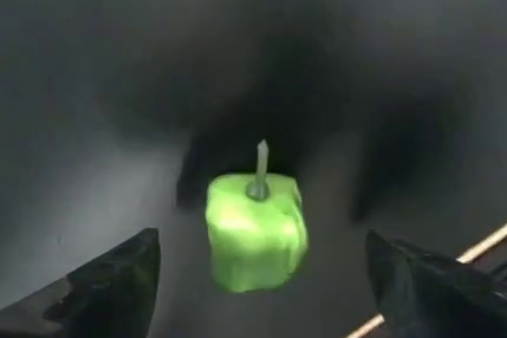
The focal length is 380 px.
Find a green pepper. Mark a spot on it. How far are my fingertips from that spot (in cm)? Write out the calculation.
Where the fingertips would meet: at (265, 244), depth ≈ 11.0 cm
Green pepper: at (257, 232), depth ≈ 9.8 cm
Forward = object depth - fingertip depth = 9.8 - 11.0 = -1.2 cm
Right of the fingertips ≈ -0.3 cm
Down from the fingertips ≈ -0.5 cm
Distance = √(forward² + right² + down²) = √((-1.2)² + (-0.3)² + (-0.5)²) = 1.3 cm
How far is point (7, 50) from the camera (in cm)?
11.0
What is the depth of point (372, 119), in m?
0.110
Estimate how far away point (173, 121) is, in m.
0.115
